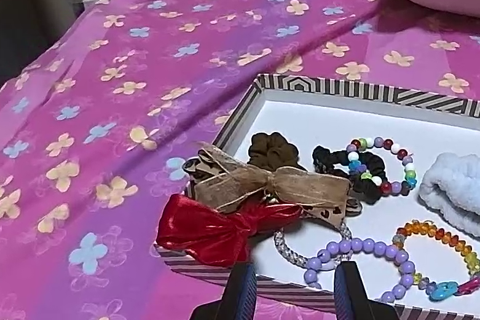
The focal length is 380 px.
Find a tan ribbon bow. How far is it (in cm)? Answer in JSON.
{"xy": [222, 191], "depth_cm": 27.9}
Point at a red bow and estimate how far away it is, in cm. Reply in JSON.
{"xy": [216, 239], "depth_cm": 25.0}
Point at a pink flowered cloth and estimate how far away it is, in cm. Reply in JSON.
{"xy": [66, 172], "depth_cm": 34.5}
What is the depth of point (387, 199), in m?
0.312
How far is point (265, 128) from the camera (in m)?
0.385
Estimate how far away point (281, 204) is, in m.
0.271
